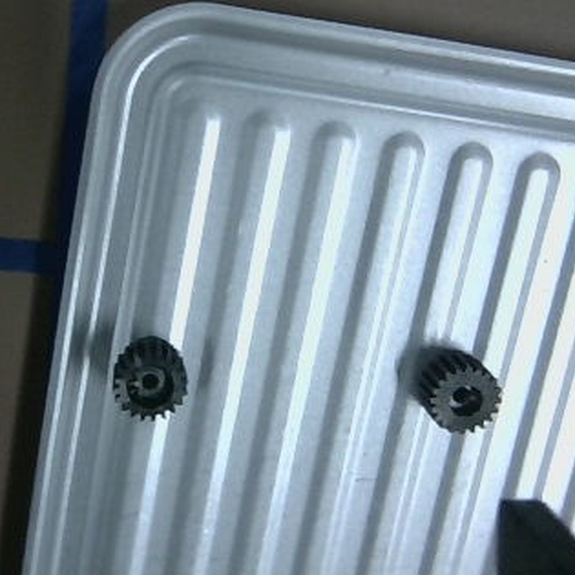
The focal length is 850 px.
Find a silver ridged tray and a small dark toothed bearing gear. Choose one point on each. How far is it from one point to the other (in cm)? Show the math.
Silver ridged tray: pixel (316, 199), depth ~ 24.3 cm
Small dark toothed bearing gear: pixel (150, 382), depth ~ 24.1 cm
Gap across the image ~ 7.0 cm
Depth gap = 24.3 - 24.1 = 0.2 cm
Straight-line distance = sqrt(gap across the image**2 + depth gap**2) = sqrt(7.0**2 + 0.2**2) = 7.0 cm
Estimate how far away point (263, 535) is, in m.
0.26
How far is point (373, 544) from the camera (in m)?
0.26
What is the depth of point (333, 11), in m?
0.23
